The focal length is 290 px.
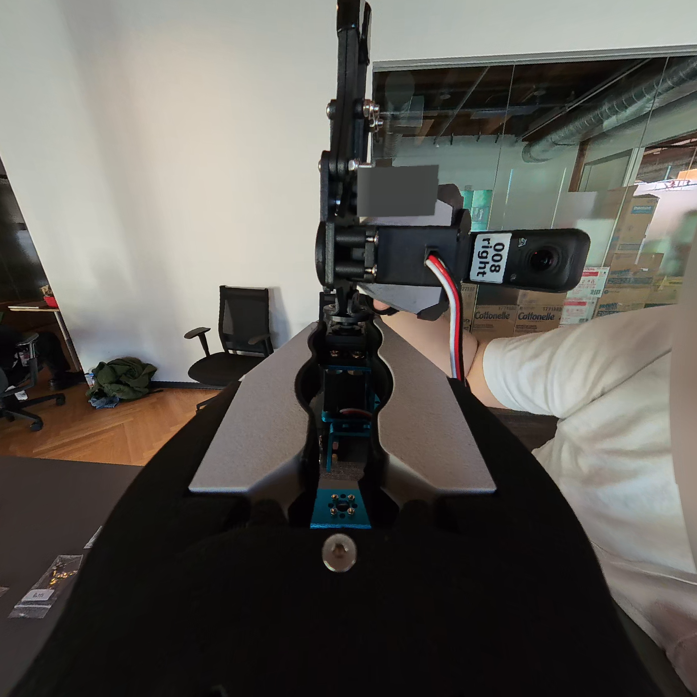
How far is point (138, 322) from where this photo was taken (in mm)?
2632

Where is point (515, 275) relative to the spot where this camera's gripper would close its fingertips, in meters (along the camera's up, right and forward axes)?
(0.043, 0.132, 0.077)

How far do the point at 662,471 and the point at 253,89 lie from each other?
8.634 feet

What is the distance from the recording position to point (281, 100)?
6.371 feet

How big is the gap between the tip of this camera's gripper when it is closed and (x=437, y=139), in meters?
2.60

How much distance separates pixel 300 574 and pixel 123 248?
121.46 inches

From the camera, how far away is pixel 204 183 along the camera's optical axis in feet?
7.07

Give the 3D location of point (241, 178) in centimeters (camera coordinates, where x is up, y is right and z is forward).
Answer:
(123.7, -78.0, 212.8)

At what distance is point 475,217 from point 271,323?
6.008ft

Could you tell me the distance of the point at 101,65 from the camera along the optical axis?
1.94 meters

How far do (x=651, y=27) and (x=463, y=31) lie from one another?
111.3 centimetres

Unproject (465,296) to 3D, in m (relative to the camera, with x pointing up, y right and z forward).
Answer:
(0.429, 0.967, 2.409)

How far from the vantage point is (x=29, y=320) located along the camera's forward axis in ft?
9.86

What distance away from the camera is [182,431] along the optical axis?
7.7 cm

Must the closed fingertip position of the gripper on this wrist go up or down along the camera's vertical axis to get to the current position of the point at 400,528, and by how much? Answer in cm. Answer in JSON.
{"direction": "down", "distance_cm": 4.8}

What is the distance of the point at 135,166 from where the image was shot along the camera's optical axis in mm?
2145

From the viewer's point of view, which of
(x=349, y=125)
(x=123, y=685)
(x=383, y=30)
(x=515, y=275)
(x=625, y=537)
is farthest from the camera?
(x=383, y=30)

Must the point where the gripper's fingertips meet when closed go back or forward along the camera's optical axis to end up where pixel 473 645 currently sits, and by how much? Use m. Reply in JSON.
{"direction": "back", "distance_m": 0.112}

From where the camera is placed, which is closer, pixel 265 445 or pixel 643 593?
pixel 265 445

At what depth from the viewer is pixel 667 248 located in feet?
7.07

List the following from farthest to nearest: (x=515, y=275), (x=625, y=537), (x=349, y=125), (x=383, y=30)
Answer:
(x=383, y=30)
(x=625, y=537)
(x=515, y=275)
(x=349, y=125)

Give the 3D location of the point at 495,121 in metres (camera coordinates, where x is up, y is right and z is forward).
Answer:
(1.628, 1.056, 2.097)

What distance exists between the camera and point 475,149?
6.918 feet

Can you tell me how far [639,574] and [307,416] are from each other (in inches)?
18.12

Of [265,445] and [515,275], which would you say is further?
[515,275]

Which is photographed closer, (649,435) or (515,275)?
(515,275)

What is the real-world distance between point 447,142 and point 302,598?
106.47 inches
